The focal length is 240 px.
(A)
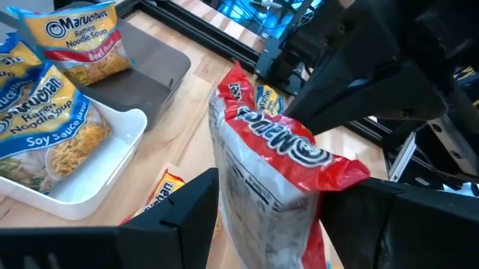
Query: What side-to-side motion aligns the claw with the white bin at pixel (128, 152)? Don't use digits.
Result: fifteen centimetres to the left
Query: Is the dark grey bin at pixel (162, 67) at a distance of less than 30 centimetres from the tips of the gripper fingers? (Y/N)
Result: N
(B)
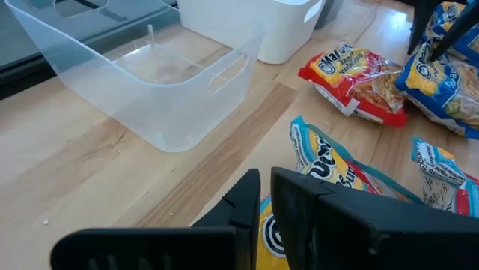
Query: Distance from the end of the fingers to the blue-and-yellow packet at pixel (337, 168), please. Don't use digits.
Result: six centimetres
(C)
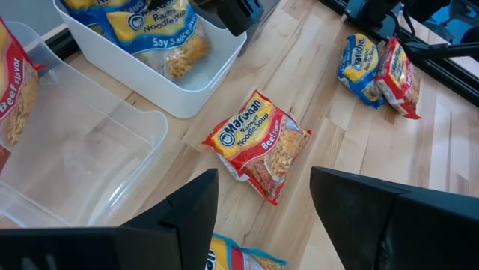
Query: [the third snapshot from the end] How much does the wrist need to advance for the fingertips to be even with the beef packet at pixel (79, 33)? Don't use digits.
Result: twenty-six centimetres
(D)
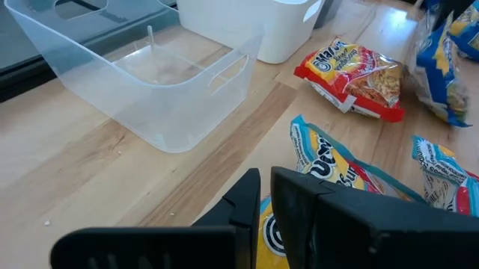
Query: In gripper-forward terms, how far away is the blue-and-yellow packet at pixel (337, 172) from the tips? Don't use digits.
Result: three centimetres
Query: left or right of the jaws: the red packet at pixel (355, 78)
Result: right
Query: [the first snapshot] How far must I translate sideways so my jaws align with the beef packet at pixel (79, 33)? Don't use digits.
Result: twenty-four centimetres to the left
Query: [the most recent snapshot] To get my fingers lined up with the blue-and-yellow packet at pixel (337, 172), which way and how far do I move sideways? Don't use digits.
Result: five centimetres to the right
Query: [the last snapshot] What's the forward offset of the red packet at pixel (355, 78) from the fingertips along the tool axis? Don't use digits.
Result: eighteen centimetres
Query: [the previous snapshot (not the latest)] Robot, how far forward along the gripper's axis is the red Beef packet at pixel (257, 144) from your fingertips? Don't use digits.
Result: twenty centimetres
